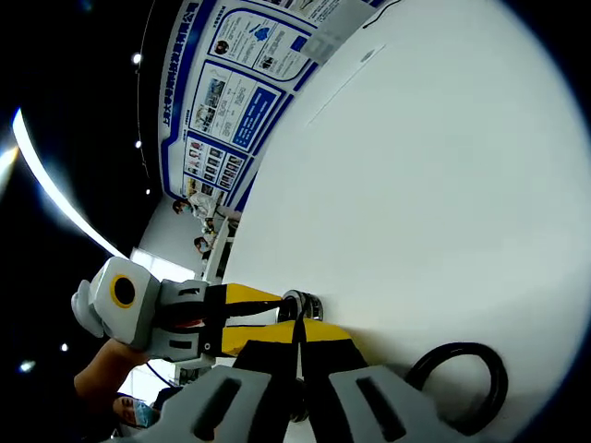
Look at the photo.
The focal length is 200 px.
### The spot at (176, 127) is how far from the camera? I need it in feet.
7.3

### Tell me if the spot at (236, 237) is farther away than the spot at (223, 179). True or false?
false

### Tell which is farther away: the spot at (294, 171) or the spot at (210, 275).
spot at (210, 275)

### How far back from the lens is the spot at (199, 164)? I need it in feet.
9.7

